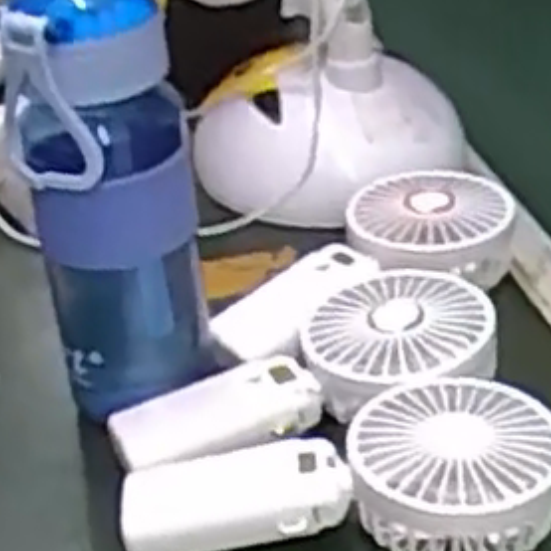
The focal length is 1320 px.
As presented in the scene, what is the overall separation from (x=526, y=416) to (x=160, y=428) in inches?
6.40

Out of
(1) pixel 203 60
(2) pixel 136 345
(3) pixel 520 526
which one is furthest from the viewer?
(1) pixel 203 60

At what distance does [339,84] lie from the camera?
0.797 meters

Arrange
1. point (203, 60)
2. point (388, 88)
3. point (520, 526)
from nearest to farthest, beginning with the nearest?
1. point (520, 526)
2. point (388, 88)
3. point (203, 60)

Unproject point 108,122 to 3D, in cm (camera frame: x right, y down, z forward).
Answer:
(-7.2, -6.6, 57.0)

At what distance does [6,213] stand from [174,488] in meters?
0.323

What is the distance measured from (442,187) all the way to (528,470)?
229 mm

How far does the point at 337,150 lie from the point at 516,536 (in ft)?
1.060

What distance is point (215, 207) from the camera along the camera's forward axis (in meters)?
0.803

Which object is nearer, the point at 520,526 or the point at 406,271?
the point at 520,526

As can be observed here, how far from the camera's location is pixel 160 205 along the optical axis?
0.575m

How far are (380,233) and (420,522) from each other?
0.685 ft

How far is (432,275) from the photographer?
0.654 meters

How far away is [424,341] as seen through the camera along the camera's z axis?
0.613m

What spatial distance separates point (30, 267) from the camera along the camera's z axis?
807mm

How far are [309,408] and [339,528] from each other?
7.1cm

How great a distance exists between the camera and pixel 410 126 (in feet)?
2.595

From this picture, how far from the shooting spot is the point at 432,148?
798 mm

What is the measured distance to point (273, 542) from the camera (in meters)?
0.547

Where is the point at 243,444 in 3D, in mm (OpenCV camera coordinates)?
(-14, 75, 581)

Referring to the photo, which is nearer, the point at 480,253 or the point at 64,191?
the point at 64,191

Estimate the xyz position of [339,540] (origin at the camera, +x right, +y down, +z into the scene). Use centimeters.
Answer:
(2.7, 11.1, 55.4)

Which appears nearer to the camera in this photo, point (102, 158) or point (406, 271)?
point (102, 158)
